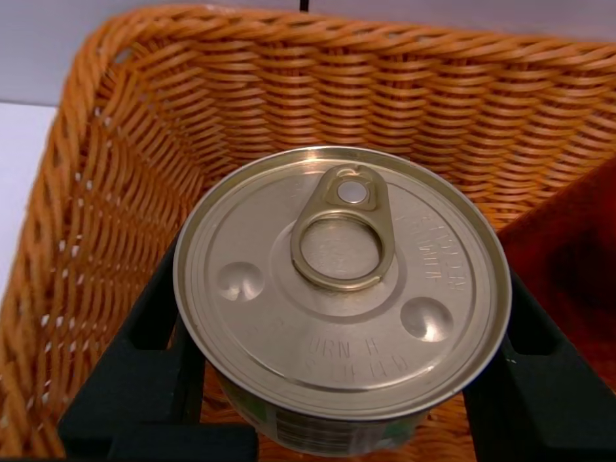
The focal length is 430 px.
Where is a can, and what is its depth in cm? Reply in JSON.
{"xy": [344, 282], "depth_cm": 8.5}
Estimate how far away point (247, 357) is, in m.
0.081
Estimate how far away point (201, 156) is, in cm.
21.5
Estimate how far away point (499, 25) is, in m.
0.166
